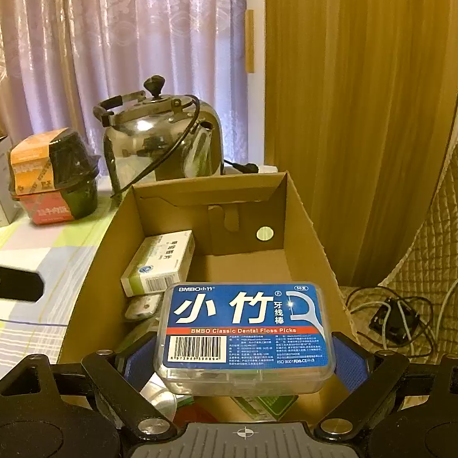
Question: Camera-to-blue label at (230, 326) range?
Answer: 12.4 cm

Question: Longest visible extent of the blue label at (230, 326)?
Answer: 6.4 cm

